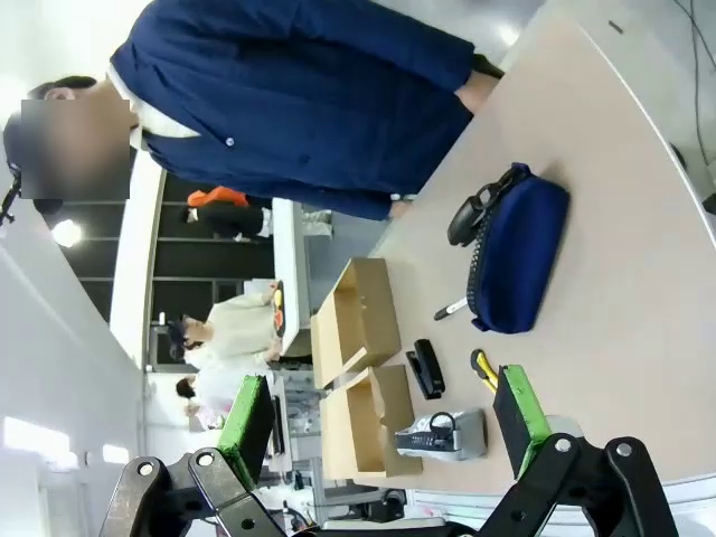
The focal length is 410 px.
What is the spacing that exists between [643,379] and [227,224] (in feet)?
12.62

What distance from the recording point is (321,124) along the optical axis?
0.69 meters

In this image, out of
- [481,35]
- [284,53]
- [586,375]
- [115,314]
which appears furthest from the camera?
[115,314]

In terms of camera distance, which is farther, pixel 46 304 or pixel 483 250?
pixel 46 304

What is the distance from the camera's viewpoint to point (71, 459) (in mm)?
2370

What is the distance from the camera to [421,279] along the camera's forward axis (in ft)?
2.74

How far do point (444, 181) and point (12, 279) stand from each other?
7.877 ft

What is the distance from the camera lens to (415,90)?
0.70 meters

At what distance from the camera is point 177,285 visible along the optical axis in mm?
6299

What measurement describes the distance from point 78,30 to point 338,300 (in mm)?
3696

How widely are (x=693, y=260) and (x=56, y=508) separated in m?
3.28

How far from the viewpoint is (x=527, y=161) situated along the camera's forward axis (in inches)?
21.13

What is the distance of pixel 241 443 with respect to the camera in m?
0.10

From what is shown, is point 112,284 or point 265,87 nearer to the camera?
point 265,87

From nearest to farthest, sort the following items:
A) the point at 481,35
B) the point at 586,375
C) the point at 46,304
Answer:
the point at 586,375 < the point at 481,35 < the point at 46,304

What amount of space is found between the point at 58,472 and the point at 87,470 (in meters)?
0.65

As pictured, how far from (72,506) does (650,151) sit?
11.741 ft

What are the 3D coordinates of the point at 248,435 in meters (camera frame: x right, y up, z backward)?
(-0.032, -0.047, -0.112)

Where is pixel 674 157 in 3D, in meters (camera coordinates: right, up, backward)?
(0.327, 0.123, -0.321)

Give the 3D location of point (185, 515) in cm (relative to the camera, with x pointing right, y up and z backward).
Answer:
(-4.6, -6.4, -8.9)

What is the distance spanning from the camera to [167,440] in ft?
16.77

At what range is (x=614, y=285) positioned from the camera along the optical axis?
1.318 feet

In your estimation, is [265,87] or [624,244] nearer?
[624,244]
